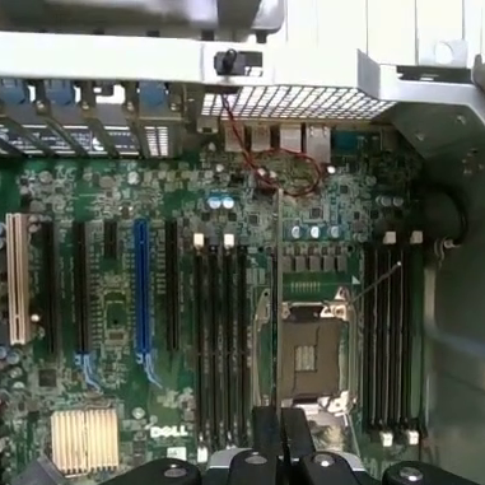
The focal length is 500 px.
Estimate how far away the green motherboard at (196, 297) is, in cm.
35.7
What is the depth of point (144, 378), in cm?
35.5
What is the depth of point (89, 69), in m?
0.192
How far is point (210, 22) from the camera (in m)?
0.362
